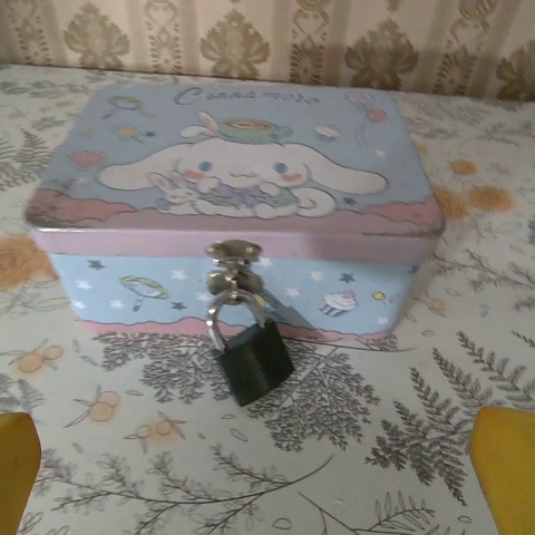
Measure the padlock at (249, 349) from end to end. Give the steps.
Physical size ~ 5.0 cm
Edges: (224, 292), (269, 392)
Size in pixels = sqrt((269 - 224)**2 + (392 - 292)**2) = 110 px
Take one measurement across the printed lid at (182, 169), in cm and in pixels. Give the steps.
Physical size ~ 17.3 cm
Edges: (49, 166), (425, 175)
Size in pixels = sqrt((425 - 49)**2 + (175 - 166)**2) = 376 px
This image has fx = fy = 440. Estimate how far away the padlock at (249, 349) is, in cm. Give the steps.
Distance = focal length * physical size / size in pixels = 440 * 5.0 / 110 = 20.0 cm
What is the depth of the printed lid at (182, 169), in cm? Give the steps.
Distance = focal length * physical size / size in pixels = 440 * 17.3 / 376 = 20.2 cm
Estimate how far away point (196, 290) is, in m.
0.20
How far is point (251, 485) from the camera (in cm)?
17.7
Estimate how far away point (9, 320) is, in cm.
23.2
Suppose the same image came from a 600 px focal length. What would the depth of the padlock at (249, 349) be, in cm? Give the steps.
Distance = focal length * physical size / size in pixels = 600 * 5.0 / 110 = 27.3 cm
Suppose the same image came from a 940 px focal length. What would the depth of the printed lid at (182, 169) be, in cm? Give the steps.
Distance = focal length * physical size / size in pixels = 940 * 17.3 / 376 = 43.2 cm
